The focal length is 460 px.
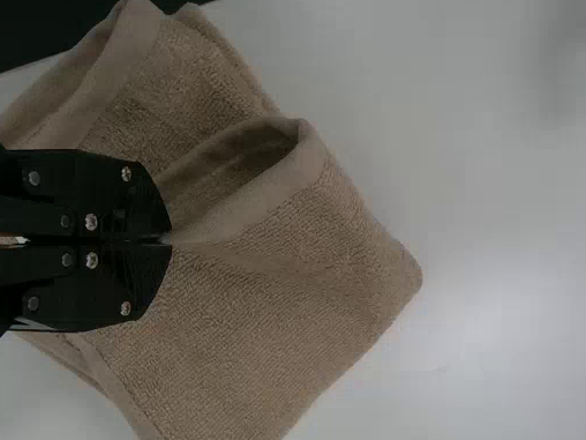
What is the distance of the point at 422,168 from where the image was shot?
32.0 cm

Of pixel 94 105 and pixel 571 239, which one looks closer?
pixel 94 105

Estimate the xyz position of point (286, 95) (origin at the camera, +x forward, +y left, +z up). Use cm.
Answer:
(28.2, 0.3, 7.6)

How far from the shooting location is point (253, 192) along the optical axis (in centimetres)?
23.1

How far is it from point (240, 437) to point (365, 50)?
0.252m

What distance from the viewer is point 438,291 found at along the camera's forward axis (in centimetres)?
33.4

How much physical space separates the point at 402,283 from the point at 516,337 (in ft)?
0.482

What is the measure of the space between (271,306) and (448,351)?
16.0 centimetres

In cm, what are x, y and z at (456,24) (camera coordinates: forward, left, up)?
(31.8, -11.5, 13.8)

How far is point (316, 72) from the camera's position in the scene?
287 millimetres

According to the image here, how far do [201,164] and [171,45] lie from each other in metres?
0.065

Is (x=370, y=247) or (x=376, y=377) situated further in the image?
(x=376, y=377)

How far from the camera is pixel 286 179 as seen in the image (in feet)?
0.764

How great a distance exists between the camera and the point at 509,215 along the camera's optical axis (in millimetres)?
350

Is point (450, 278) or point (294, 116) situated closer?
point (294, 116)

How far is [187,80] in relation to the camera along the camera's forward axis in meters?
0.256

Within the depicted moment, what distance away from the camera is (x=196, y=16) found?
0.257 meters

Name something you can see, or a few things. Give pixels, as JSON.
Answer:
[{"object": "towel", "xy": [283, 322]}]
